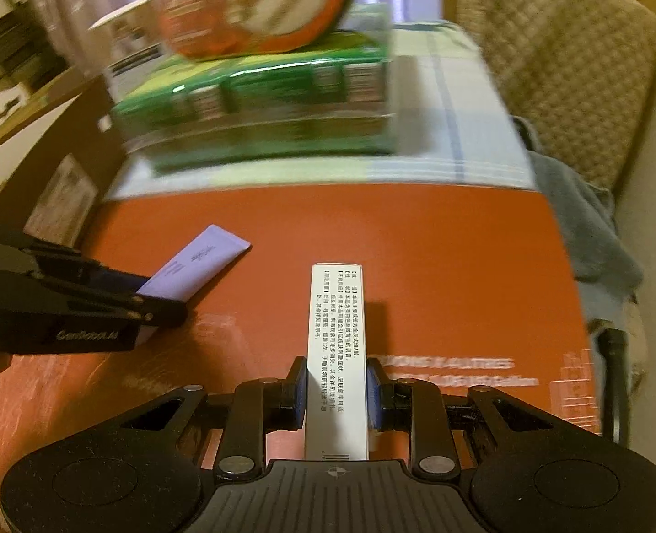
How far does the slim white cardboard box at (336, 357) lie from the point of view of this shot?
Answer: 13.0 centimeters
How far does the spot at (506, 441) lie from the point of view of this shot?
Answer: 5.8 centimeters
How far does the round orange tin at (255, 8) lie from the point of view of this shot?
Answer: 22.6 centimeters
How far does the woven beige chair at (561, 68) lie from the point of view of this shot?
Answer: 43.7 centimeters
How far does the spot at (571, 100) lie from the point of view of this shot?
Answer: 47.5 centimeters
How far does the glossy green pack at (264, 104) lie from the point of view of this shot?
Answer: 26.0 centimeters
